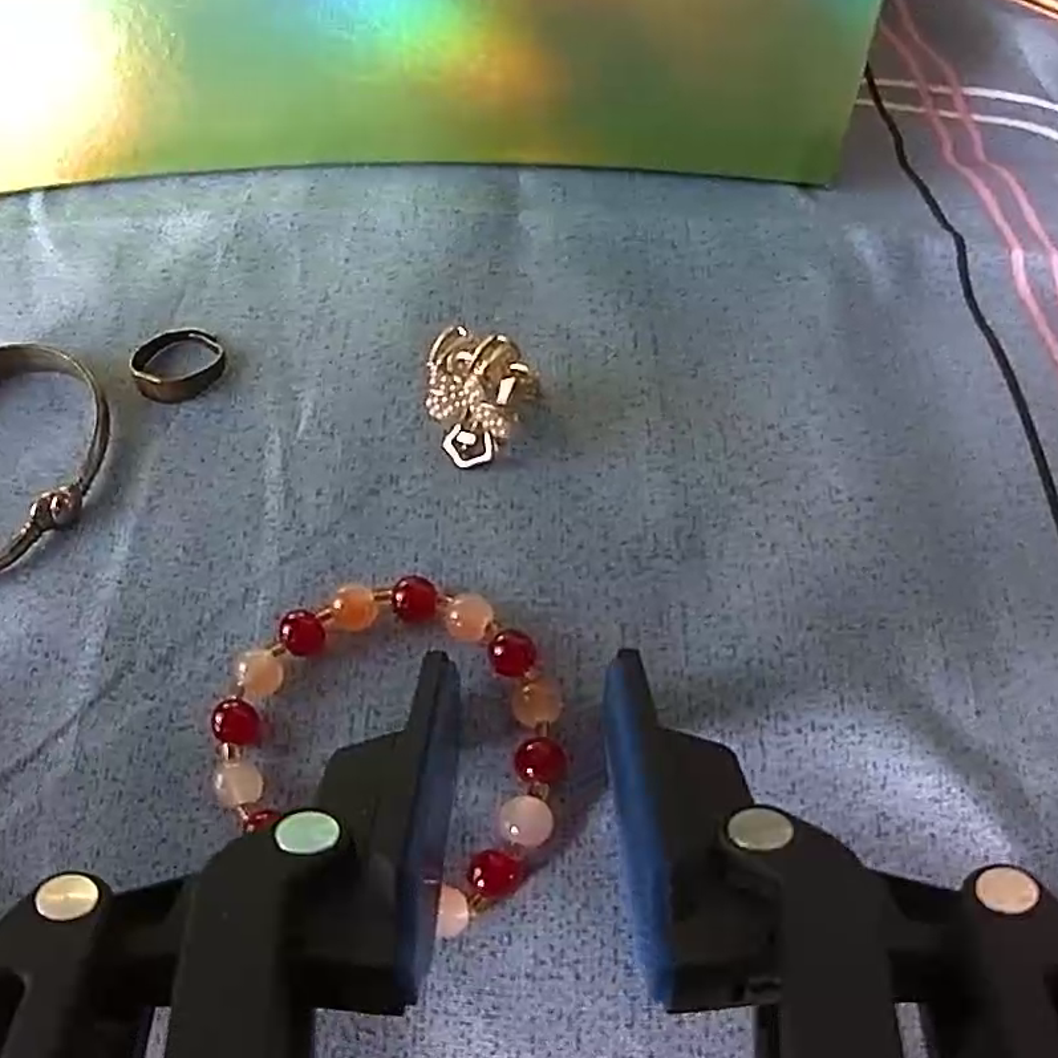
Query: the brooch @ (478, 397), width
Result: 0.8 in
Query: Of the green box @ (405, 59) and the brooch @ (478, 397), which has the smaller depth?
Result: the brooch
